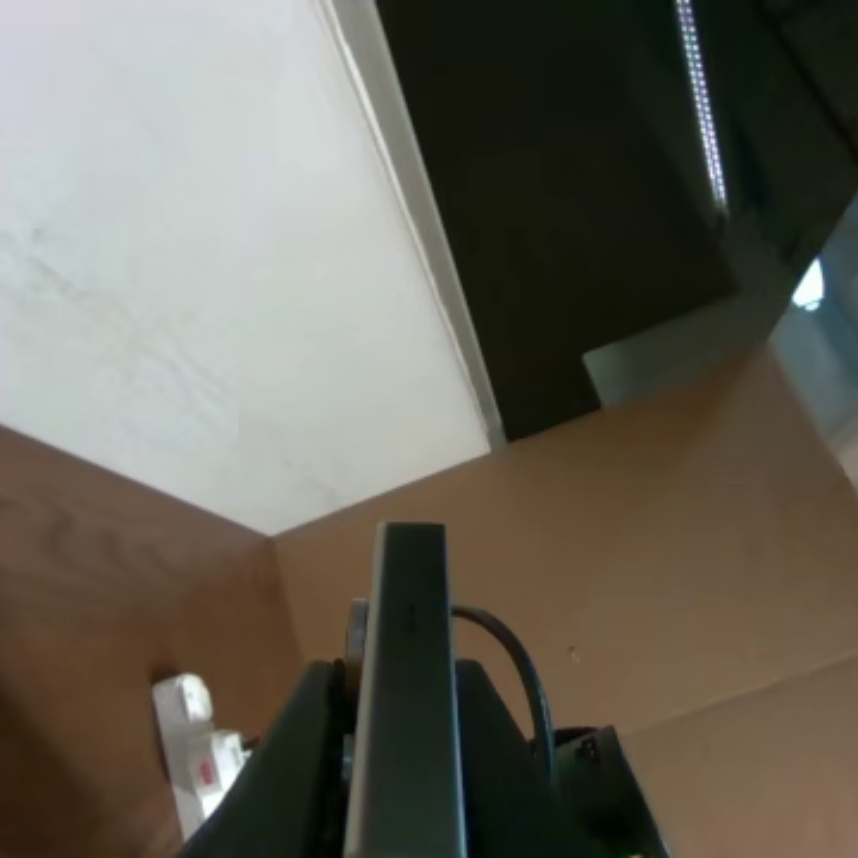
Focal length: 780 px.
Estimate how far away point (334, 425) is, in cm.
84.8
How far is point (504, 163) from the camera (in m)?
0.624
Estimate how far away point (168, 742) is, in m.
0.669
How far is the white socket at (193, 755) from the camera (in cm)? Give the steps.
Actual size ~ 6.6 cm
Endpoints: (165, 762), (242, 743)
Apparent size = sqrt((242 - 165)**2 + (762 - 743)**2) = 79 px
Distance = focal length * actual size / apparent size = 780 * 6.6 / 79 = 65.2 cm
